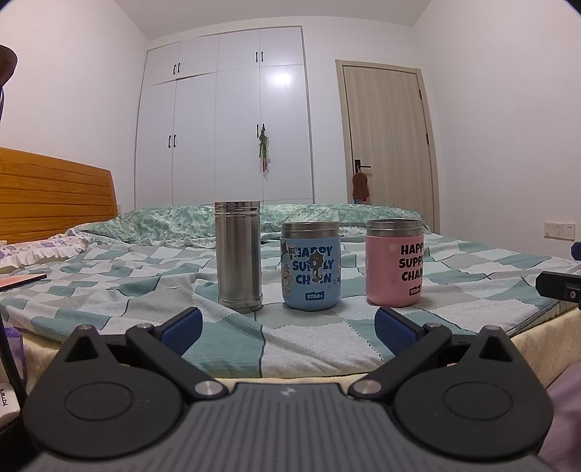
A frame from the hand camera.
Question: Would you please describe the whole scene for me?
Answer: This is a bedroom with three cylindrical containers standing in a row on a bed covered with a patterned sheet: a plain silver one, a blue one and a pink one. Behind the bed are pale walls, a tall white wardrobe and a wooden door. Black gripper parts are visible along the bottom of the view.

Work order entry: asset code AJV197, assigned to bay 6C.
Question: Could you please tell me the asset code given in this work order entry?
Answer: AJV197

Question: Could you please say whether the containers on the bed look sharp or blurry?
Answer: They look sharp.

Question: Find the distance between the white wardrobe at column 225, row 120 and the camera. [metres]
Answer: 2.24

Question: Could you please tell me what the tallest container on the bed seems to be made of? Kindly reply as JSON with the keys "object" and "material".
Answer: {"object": "tallest container", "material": "metal, apparently steel"}

